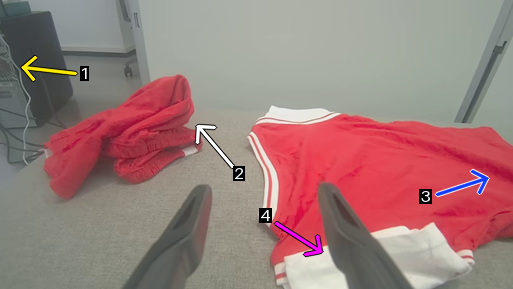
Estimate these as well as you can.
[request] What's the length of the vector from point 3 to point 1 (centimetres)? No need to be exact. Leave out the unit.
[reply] 167
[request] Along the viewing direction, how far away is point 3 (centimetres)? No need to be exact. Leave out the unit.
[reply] 31
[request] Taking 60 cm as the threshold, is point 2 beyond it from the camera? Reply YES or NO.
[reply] NO.
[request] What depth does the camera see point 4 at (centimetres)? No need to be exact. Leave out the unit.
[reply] 20
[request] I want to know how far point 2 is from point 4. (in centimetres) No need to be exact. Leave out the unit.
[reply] 30
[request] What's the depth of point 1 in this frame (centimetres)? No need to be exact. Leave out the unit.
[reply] 125
